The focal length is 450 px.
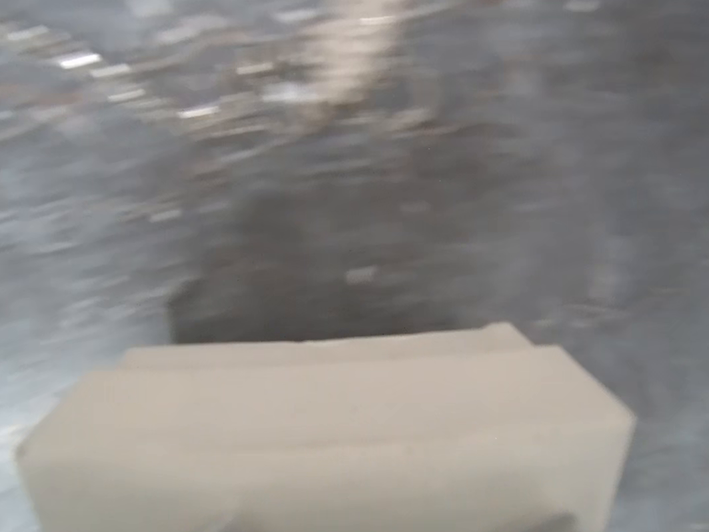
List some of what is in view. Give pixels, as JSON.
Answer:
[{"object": "white jewelry box", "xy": [325, 439]}]

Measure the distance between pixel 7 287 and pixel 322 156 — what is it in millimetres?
64

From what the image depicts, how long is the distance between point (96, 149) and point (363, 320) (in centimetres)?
5.8

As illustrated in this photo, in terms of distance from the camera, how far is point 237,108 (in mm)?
83

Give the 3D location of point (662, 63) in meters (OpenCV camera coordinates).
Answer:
(0.059, -0.036, 0.091)

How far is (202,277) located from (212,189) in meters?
0.016

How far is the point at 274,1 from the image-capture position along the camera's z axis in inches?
3.18

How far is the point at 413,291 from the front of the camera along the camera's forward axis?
9.4 cm

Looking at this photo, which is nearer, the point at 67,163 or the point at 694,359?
the point at 67,163

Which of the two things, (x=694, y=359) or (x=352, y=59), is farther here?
(x=694, y=359)

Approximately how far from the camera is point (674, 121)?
9.4cm

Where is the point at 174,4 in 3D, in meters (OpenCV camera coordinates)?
(-0.030, -0.040, 0.079)

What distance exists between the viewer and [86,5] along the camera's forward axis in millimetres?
77

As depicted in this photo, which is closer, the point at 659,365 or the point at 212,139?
the point at 212,139

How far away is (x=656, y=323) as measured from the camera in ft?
0.334

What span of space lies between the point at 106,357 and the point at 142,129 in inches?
1.65

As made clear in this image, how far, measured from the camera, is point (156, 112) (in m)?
0.081

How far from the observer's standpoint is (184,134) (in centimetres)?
8.3
